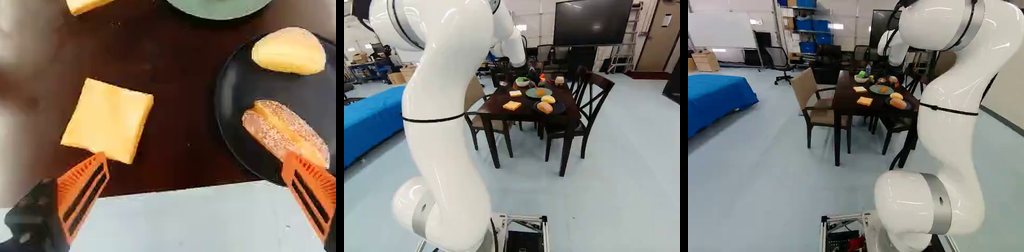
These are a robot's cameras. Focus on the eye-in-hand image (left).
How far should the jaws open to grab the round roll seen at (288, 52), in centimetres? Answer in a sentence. From the image, the width of the round roll seen at (288, 52) is estimated at 6.6 cm.
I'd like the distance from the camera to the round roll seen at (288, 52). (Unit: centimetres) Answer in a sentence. From the viewpoint of this photo, the round roll seen at (288, 52) is 32.3 cm away.
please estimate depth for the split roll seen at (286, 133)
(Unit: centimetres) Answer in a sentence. Measured from the camera, the split roll seen at (286, 133) is 30.0 cm away.
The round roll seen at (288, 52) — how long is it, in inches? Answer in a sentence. In the real world, the longest dimension of the round roll seen at (288, 52) is about 4.3 in.
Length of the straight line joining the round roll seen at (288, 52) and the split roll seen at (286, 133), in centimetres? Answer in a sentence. The estimated distance from the split roll seen at (286, 133) to the round roll seen at (288, 52) is 11.9 cm.
